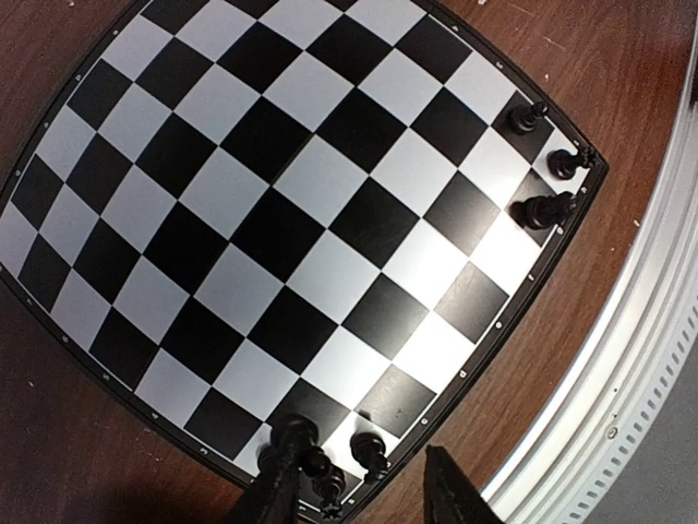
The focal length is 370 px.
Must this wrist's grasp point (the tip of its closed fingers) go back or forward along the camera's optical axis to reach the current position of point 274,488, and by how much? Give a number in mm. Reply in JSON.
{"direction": "back", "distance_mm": 24}

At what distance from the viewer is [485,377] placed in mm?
199

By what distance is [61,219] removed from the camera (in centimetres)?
14.6

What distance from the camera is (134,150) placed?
149 mm

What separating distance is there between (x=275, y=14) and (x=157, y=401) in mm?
206

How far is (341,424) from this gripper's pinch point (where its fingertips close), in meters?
0.08

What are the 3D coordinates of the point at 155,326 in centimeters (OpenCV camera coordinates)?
(-9.8, 2.6, 15.8)

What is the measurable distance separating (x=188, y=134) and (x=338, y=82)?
7.6cm

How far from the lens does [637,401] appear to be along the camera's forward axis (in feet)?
0.71

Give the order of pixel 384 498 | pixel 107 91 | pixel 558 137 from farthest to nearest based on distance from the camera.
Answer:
pixel 384 498 → pixel 558 137 → pixel 107 91

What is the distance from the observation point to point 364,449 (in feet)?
0.54

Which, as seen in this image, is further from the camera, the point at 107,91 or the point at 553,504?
the point at 553,504

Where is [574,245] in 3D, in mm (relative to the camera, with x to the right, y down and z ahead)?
(134, -17, 201)

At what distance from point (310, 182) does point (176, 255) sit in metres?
0.07

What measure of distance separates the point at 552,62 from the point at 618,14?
11.4cm

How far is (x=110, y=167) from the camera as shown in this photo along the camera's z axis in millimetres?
148

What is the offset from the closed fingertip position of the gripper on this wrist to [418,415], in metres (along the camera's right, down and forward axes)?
(0.030, 0.020, 0.085)

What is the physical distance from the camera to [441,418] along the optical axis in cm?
18.0

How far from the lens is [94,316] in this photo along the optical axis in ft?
0.50

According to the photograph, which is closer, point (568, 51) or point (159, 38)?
point (159, 38)

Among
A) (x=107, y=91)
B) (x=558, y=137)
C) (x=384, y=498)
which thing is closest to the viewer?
(x=107, y=91)

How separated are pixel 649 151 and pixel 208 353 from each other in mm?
321

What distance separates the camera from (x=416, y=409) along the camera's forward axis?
0.18 metres

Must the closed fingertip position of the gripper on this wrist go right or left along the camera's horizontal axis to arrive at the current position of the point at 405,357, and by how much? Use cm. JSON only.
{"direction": "right", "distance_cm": 2.1}

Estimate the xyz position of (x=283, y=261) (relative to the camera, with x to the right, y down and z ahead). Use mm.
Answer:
(-34, -5, 163)

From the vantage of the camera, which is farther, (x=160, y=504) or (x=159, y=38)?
(x=160, y=504)

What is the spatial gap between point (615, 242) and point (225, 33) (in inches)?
10.50
